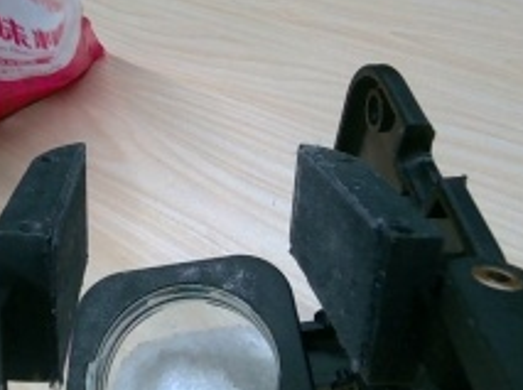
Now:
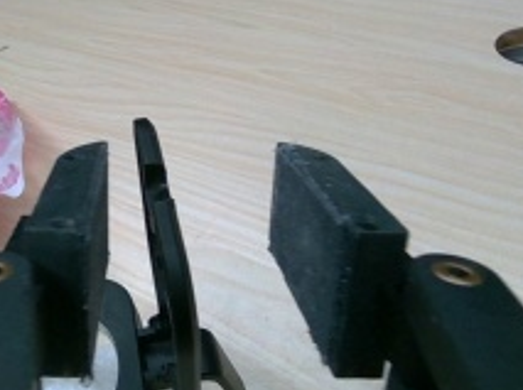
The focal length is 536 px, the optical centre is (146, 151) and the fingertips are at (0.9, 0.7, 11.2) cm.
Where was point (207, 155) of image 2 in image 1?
[328, 122]
